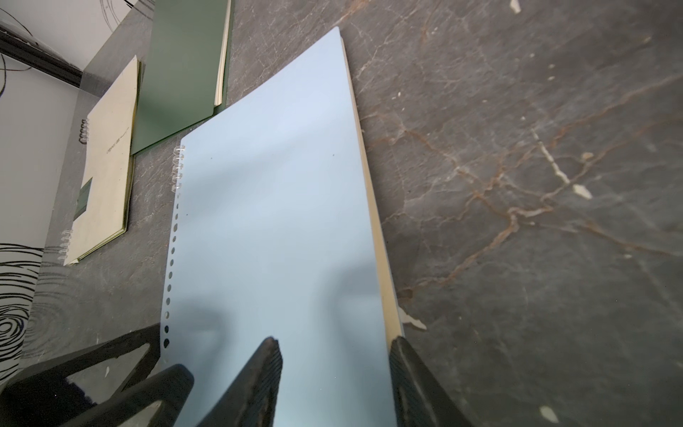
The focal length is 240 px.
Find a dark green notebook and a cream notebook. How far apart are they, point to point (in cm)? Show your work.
Dark green notebook: pixel (181, 89), depth ~ 27.9 cm
Cream notebook: pixel (100, 218), depth ~ 32.2 cm
Difference across the image ~ 19.7 cm
Depth difference = 32.2 - 27.9 = 4.3 cm
Total distance = sqrt(difference across the image**2 + depth difference**2) = sqrt(19.7**2 + 4.3**2) = 20.2 cm
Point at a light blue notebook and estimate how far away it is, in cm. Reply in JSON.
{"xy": [271, 267], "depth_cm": 15.2}
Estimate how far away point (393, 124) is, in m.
0.137
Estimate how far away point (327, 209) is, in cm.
14.1
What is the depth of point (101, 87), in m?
0.471
